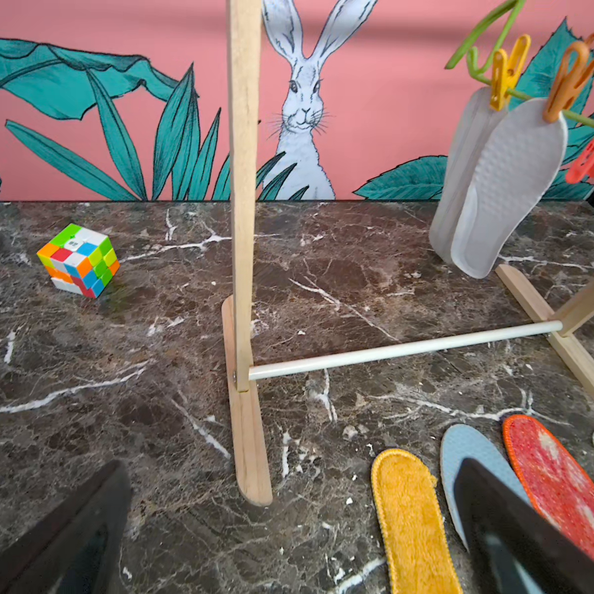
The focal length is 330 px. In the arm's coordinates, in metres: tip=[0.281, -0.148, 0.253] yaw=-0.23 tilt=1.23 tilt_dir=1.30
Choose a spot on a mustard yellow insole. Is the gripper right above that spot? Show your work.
Mustard yellow insole: at (404, 483)
Going straight down, the gripper lands at: (252, 570)
Gap right in the image ≈ 0.137 m
Gap up in the image ≈ 0.060 m
Image right, in the arm's axes = (cos(yaw), sin(yaw)) = (cos(-0.23), sin(-0.23)) = (0.974, -0.228)
Image up, in the arm's axes = (-sin(yaw), cos(yaw)) = (0.228, 0.974)
Move = gap right × image right + gap up × image up = 0.137 × (0.974, -0.228) + 0.060 × (0.228, 0.974) = (0.147, 0.027) m
Target = tip + move = (0.281, -0.148) + (0.147, 0.027) = (0.428, -0.121) m
Distance to move = √(0.147² + 0.027²) = 0.149 m
Lined up (within 0.02 m)? 0.149 ≥ 0.02, so no
